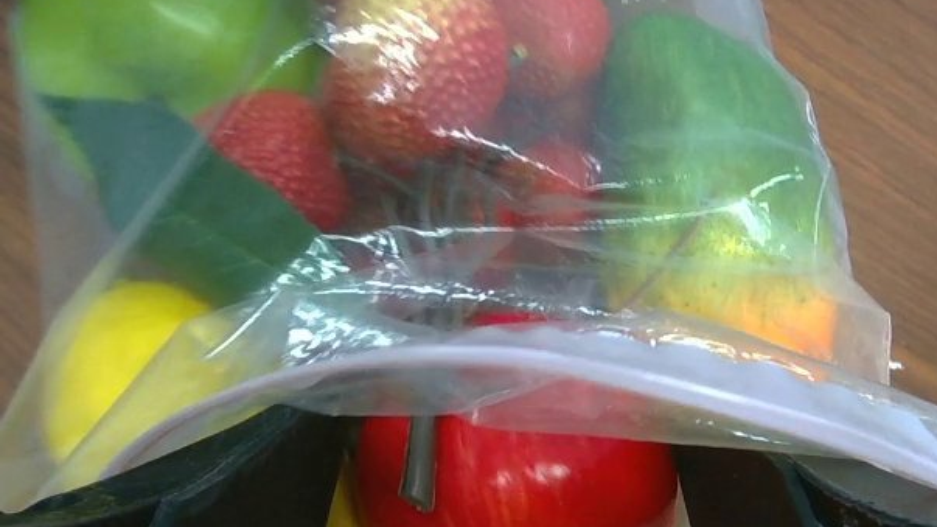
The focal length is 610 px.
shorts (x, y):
Not in view
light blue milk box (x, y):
Light blue milk box not found
